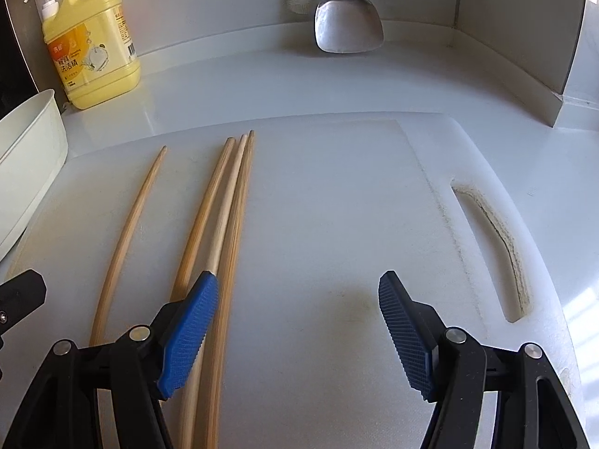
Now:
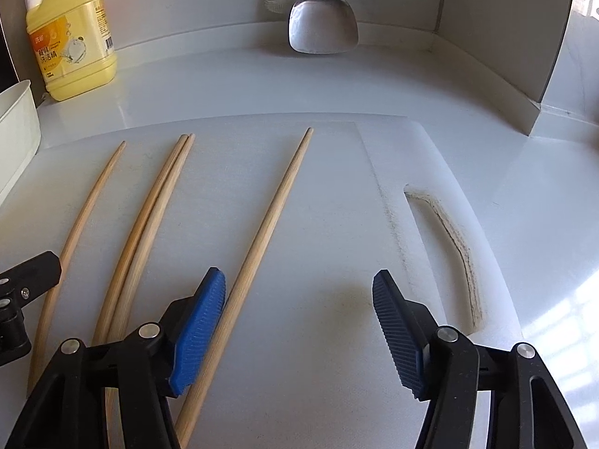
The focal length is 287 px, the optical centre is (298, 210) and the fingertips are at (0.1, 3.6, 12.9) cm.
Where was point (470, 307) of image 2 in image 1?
[517, 293]
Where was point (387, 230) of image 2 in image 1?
[441, 224]
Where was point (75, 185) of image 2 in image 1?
[116, 192]
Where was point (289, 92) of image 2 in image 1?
[325, 92]
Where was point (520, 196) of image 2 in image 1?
[550, 186]
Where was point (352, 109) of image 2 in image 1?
[388, 106]
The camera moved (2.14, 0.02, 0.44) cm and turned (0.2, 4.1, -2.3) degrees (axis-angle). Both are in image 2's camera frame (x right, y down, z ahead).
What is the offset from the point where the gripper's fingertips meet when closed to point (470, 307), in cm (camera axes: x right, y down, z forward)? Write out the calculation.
In image 1: (517, 293)
Lens distortion: too large to triangulate
Depth: about 11.9 cm
Right of the camera: about 8.6 cm
Down from the camera: about 4.8 cm
Offset = (right, down, depth) - fingertips = (8.6, 4.8, 11.9) - (0.1, 3.6, 12.9) = (8.5, 1.2, -1.0) cm
Is that point where the fingertips would close? no
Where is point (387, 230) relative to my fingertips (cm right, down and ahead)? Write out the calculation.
In image 1: (441, 224)
Lens distortion: too large to triangulate
Depth: about 14.9 cm
Right of the camera: about 4.8 cm
Down from the camera: about 1.1 cm
Offset = (right, down, depth) - fingertips = (4.8, 1.1, 14.9) - (0.1, 3.6, 12.9) = (4.7, -2.5, 2.0) cm
Is that point where the fingertips would close? no
